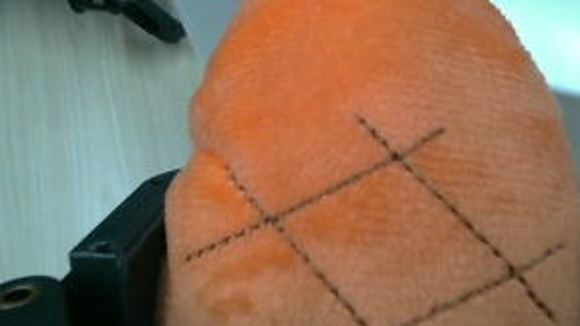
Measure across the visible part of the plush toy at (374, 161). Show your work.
Real size ≈ 5.7 cm
Endpoints: (190, 161), (570, 161)
Apparent size = 570 − 190 = 380 px
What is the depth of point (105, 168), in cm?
28.7
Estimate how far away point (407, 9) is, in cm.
6.2
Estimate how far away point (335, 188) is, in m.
0.056
